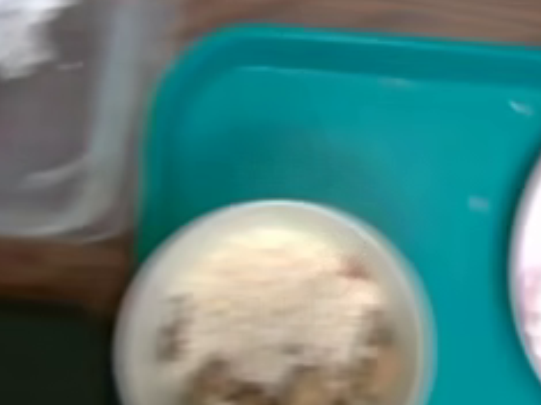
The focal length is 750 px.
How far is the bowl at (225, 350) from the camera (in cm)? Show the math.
Real size: about 12.6 cm
Endpoints: (113, 350), (431, 350)
Size in pixels = 431 - 113 = 318 px
Distance from the camera = focal length * real size / size in pixels = 750 * 12.6 / 318 = 29.7 cm
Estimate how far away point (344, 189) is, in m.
0.34
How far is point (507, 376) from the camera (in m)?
0.36
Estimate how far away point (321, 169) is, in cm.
33.8
